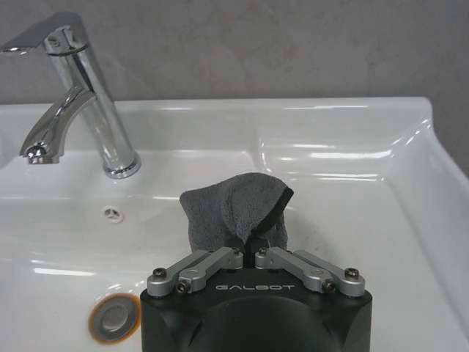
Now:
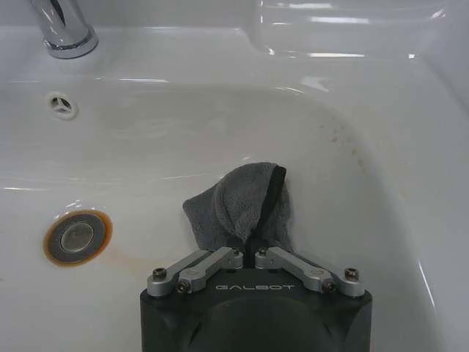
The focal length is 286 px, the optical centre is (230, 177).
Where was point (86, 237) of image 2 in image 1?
[121, 317]
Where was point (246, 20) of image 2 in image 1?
[251, 147]
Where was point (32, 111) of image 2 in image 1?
[90, 217]
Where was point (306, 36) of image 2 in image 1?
[296, 161]
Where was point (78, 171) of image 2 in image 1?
[118, 260]
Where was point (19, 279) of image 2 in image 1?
out of view
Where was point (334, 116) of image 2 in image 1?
[315, 231]
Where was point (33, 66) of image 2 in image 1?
[94, 184]
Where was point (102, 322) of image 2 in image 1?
out of view
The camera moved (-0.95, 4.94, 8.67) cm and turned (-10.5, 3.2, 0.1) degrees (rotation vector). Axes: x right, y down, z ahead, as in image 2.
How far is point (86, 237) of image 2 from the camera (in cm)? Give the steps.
In image 1: (121, 317)
Lens distortion: small
Corrected for the turn = (121, 317) rotated by (10.5, -3.2, -0.1) degrees = (111, 259)
Shift in x = 111 - 86 = 25 px
Pixels from centre = 111 - 230 = -119 px
Depth = (focal length * move right - pixels from centre * move ahead) / shift = (286 * (-0.95) - (-119) * 8.67) / 25 = (-271.7 - (-1031.73)) / 25 = 760.03 / 25 = 30.4 cm
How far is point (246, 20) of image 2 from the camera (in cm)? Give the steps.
In image 1: (251, 147)
Lens distortion: small
Corrected for the turn = (251, 147) rotated by (10.5, -3.2, -0.1) degrees = (235, 92)
Shift in y = 92 - 20 = 72 px
Pixels from centre = 92 - 177 = -85 px
Depth = (focal length * move down - pixels from centre * move ahead) / shift = (286 * 4.94 - (-85) * 8.67) / 72 = (1412.84 - (-736.95)) / 72 = 2149.79 / 72 = 29.9 cm
